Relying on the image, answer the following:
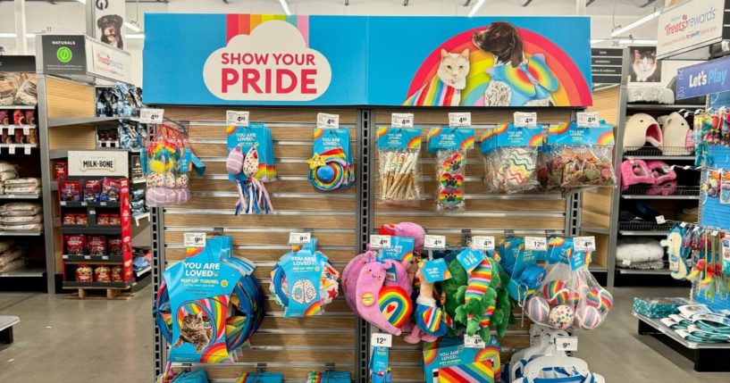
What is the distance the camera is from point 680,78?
4086 millimetres

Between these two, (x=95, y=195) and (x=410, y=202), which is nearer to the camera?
(x=410, y=202)

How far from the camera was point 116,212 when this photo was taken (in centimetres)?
504

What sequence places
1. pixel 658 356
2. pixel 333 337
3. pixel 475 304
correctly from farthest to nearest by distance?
pixel 658 356 > pixel 333 337 > pixel 475 304

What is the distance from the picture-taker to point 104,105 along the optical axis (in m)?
5.84

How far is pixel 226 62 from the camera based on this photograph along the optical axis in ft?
7.66

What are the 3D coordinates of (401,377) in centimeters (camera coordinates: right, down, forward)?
(21, 106, 257)

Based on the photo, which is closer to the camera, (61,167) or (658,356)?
(658,356)

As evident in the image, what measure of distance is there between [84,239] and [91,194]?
54 cm

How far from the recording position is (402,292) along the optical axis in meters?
2.08

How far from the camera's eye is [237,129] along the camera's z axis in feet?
7.44

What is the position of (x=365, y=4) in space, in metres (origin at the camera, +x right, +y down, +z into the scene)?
(0.02, -5.16, 12.47)

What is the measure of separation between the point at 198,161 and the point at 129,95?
175 inches

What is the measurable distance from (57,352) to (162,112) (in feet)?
8.77

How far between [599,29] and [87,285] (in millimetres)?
13643

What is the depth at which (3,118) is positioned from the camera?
513 cm

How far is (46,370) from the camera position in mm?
3379

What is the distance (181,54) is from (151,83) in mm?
217

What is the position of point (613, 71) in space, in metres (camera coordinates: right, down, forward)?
(3.27, -1.57, 5.93)

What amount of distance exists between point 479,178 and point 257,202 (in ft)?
3.90

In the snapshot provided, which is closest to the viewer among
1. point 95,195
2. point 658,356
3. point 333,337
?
point 333,337

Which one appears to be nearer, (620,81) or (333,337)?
(333,337)

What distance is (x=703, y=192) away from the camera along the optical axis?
12.7 ft
